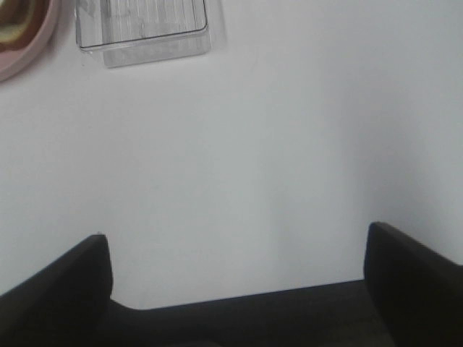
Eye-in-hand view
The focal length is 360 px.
### How far apart sideways are the gripper tips and the slice at pixel (18, 32), and in what direction? In millimetres, please. Just the number. Positive means right.
-224

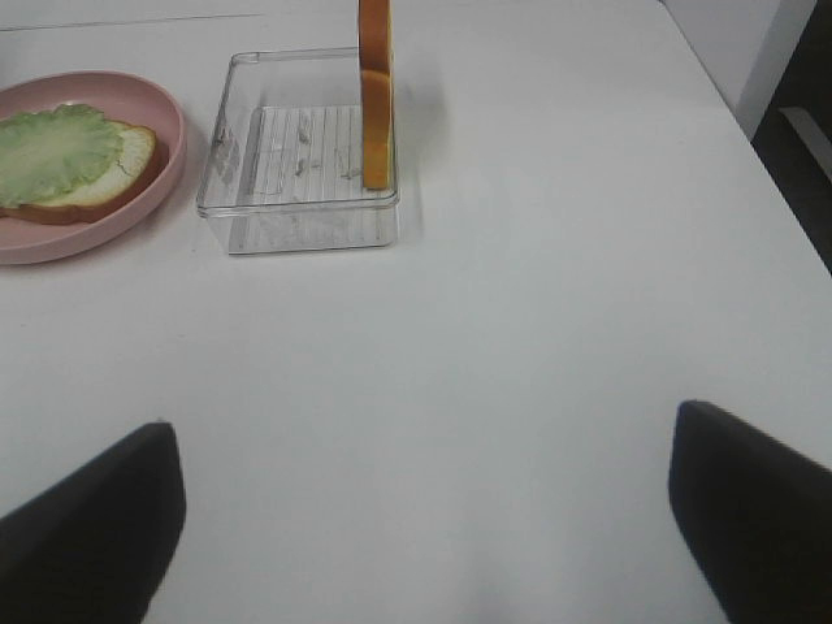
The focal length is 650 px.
### How far apart sideways are the gripper tips and the slice at pixel (380, 65), and in what direction? In millimetres, please. Just the number. Use signs: + is right.
-16

